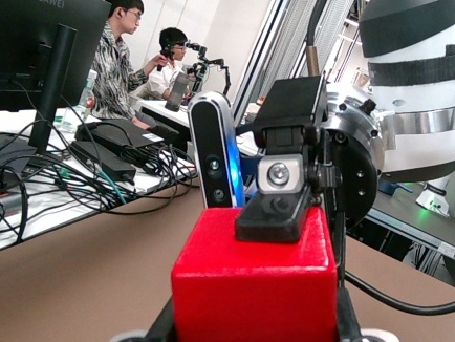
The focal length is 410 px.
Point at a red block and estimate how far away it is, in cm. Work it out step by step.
Location: (255, 302)
Edge pixels: (174, 303), (336, 303)
Size in pixels = 336 − 174 = 162 px
Real size ≈ 4.9 cm
Distance from the camera = focal length × real size ÷ size in pixels = 410 × 4.9 ÷ 162 = 12.4 cm
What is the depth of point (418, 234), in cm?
209.5
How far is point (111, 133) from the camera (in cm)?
123.3
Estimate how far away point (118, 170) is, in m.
1.07
